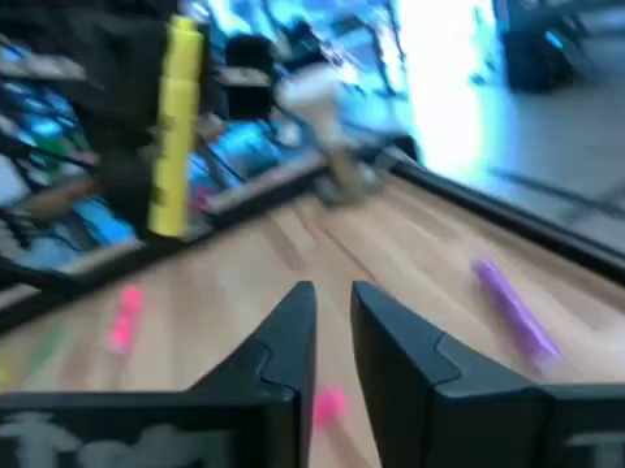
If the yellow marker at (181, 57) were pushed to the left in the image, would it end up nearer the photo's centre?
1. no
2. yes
1. no
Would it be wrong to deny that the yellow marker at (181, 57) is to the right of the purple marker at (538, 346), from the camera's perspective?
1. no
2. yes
1. no
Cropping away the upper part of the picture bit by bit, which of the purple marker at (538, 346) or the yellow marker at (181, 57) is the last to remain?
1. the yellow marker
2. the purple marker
2. the purple marker
